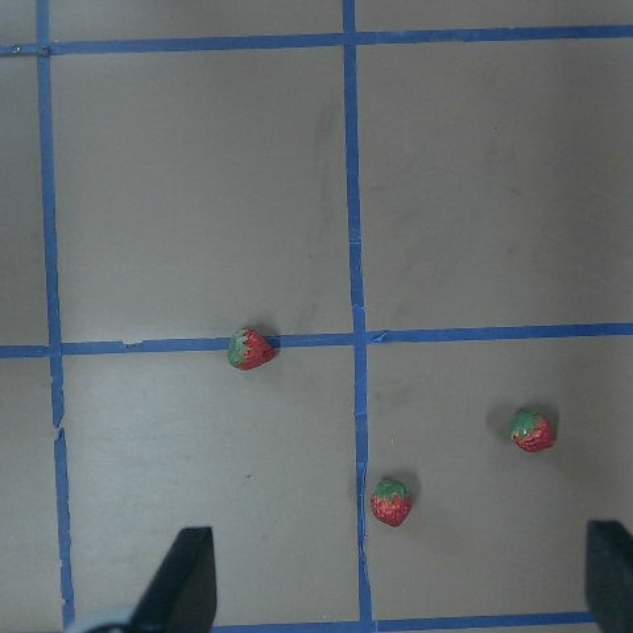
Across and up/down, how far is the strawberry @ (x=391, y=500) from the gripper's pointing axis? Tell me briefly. Move the gripper 0.7in right and 4.6in down.
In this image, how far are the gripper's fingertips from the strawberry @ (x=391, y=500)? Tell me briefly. Around 12.9in to the strawberry @ (x=391, y=500).
